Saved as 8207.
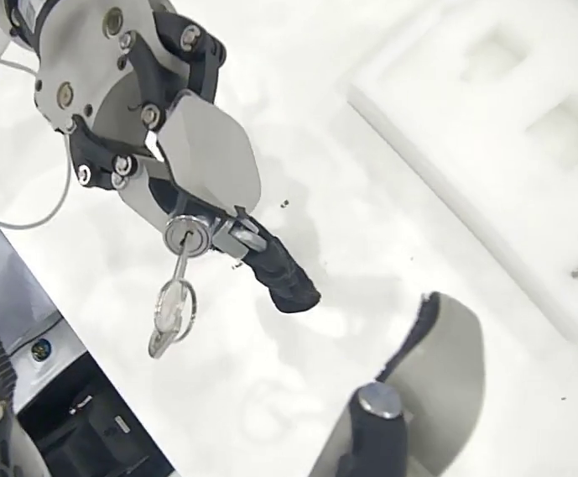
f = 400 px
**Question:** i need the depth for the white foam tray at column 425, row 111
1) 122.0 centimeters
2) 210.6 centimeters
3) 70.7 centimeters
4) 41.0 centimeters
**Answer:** 4)

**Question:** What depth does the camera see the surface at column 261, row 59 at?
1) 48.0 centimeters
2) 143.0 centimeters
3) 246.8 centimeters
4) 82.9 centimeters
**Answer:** 1)

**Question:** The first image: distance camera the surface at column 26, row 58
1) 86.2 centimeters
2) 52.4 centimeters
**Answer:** 2)

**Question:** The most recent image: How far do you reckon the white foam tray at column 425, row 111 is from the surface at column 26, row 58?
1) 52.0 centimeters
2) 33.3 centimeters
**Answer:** 1)

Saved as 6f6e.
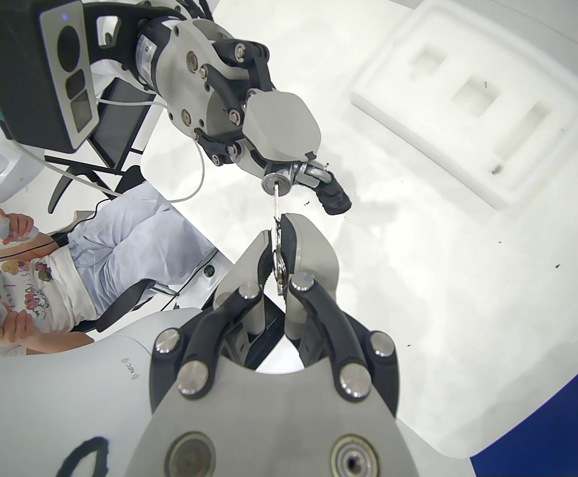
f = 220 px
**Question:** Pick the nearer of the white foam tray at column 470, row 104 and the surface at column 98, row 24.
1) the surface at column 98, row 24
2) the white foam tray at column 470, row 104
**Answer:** 1)

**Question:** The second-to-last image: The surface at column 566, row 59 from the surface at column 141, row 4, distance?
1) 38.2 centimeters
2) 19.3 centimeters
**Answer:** 1)

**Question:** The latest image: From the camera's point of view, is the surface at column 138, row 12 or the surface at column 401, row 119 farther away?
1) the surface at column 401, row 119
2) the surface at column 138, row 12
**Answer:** 1)

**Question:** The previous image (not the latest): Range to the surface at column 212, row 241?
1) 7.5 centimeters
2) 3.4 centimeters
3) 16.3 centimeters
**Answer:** 3)

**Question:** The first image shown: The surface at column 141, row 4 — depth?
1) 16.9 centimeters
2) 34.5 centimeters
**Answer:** 1)

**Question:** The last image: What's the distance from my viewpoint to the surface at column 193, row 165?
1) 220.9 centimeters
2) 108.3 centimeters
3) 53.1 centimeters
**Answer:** 3)

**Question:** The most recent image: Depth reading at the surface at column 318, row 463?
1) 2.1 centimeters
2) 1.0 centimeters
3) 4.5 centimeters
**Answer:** 3)

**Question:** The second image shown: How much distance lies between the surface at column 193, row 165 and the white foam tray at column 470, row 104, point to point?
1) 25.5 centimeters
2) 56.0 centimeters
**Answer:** 2)

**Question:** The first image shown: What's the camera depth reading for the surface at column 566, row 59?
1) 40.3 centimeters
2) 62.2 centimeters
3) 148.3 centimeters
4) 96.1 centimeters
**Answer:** 1)

